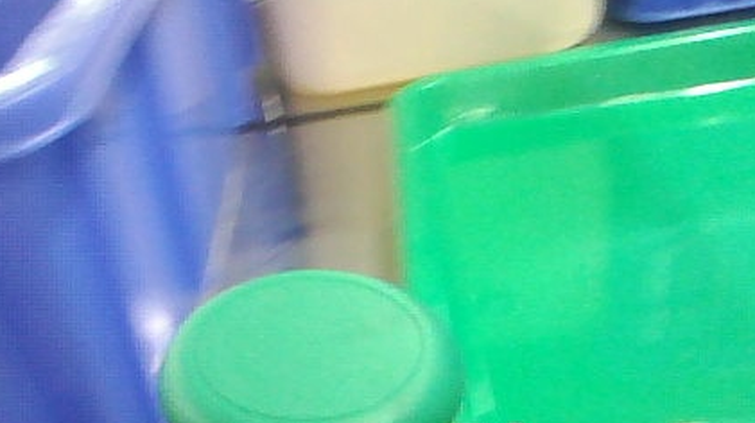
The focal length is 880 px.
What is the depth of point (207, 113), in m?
0.487
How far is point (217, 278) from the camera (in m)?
0.455
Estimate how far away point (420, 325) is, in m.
0.105
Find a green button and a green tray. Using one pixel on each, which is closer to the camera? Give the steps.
Green button: at (309, 379), depth: about 9.8 cm
Green tray: at (655, 226), depth: about 41.8 cm
Comparison: 9.8 < 41.8
Closer to the camera: green button
